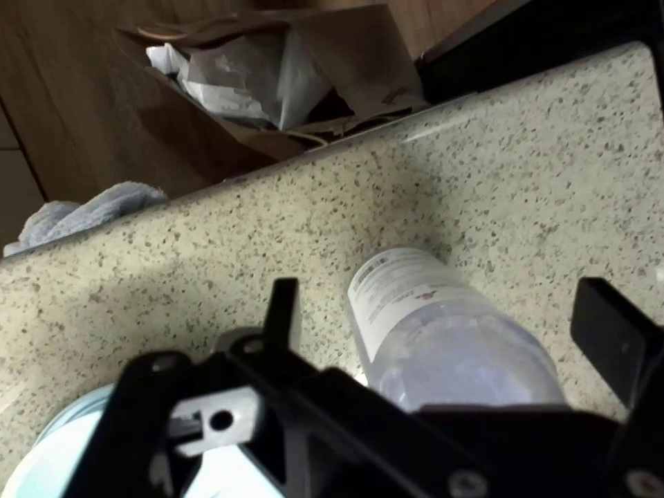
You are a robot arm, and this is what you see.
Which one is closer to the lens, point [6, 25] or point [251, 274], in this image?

point [251, 274]

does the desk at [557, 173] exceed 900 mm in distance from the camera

No

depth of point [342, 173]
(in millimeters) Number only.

370

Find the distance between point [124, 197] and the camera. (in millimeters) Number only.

466

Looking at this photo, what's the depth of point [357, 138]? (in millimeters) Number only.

375

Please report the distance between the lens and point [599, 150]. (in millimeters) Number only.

378

